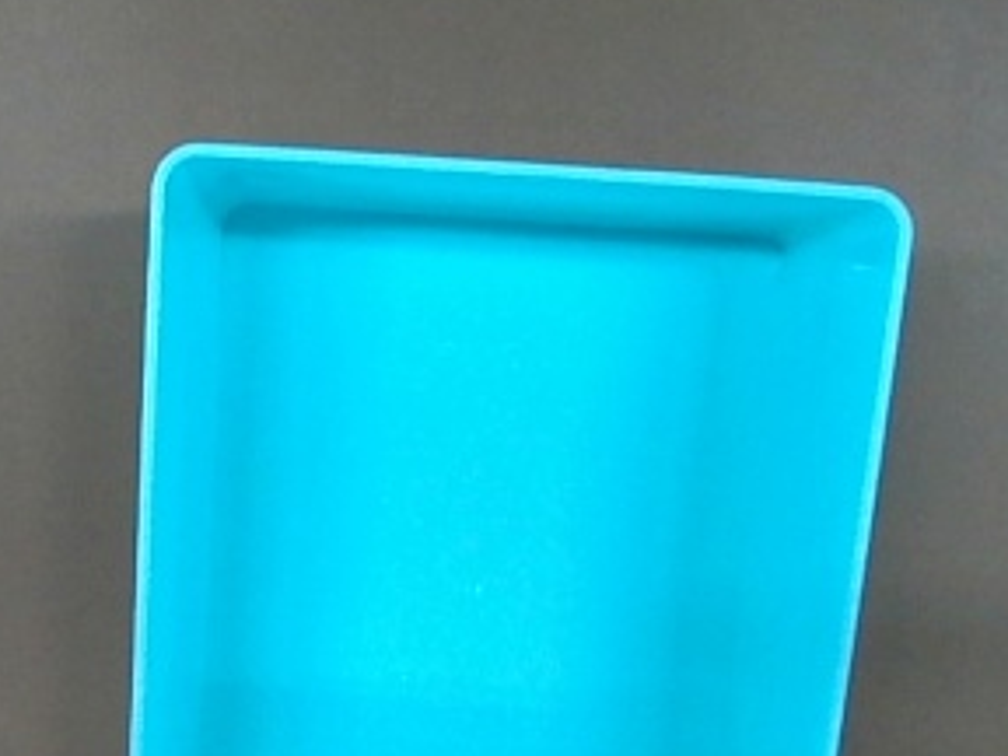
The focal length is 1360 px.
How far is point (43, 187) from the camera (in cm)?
53.5
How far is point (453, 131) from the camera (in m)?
0.523
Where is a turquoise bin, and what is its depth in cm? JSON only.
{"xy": [509, 439], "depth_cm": 54.0}
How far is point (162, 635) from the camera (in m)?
0.487
